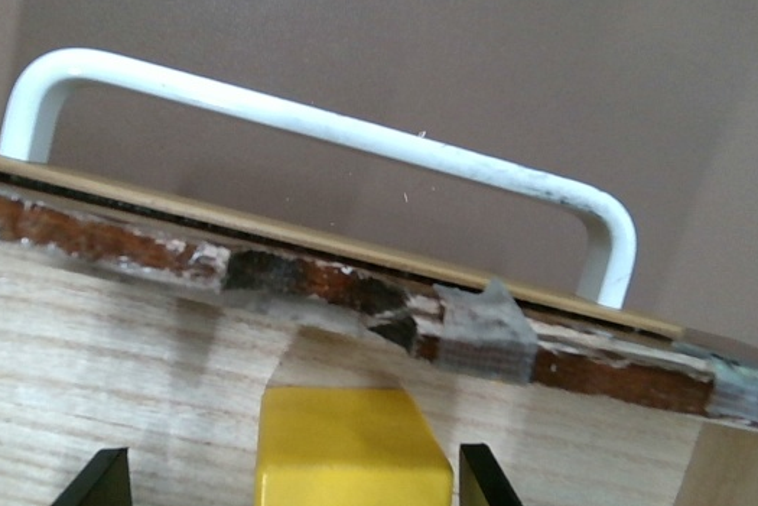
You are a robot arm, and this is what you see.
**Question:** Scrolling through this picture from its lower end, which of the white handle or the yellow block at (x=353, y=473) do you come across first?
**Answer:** the yellow block

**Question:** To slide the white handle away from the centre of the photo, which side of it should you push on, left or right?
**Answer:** right

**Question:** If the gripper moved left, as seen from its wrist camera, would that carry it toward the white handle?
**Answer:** yes

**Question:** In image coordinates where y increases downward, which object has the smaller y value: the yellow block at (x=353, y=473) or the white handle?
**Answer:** the white handle

